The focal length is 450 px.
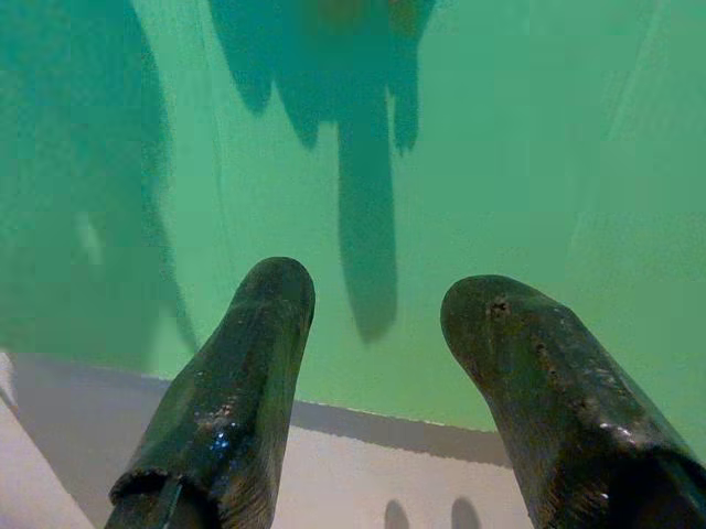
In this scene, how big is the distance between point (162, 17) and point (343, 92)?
0.053 metres

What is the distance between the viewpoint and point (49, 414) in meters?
0.288

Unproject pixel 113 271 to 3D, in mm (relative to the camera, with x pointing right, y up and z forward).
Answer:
(-99, -6, 180)

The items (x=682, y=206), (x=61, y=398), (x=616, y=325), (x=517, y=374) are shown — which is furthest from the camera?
(x=61, y=398)

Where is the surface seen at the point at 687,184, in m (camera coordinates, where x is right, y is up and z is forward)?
(0.091, 0.020, 0.121)

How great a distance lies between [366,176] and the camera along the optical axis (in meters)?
0.137

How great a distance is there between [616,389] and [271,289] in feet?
0.188

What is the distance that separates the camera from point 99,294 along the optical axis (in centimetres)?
18.9

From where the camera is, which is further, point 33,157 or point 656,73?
point 33,157

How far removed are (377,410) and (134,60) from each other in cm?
16.5

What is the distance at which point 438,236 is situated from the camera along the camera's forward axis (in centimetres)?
14.5

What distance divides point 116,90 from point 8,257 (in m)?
0.103

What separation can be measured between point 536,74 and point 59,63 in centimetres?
13.8

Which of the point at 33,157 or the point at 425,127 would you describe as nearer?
the point at 425,127

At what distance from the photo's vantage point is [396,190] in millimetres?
138

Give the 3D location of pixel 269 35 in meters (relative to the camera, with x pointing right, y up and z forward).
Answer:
(-0.023, 0.059, 0.118)

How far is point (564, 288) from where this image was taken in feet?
0.483

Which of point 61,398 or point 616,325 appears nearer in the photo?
point 616,325

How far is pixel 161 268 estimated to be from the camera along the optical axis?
0.571 ft

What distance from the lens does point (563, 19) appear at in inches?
4.12

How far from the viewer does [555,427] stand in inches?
2.45

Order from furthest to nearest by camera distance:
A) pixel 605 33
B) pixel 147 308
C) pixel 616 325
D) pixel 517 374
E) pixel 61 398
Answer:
pixel 61 398
pixel 147 308
pixel 616 325
pixel 605 33
pixel 517 374
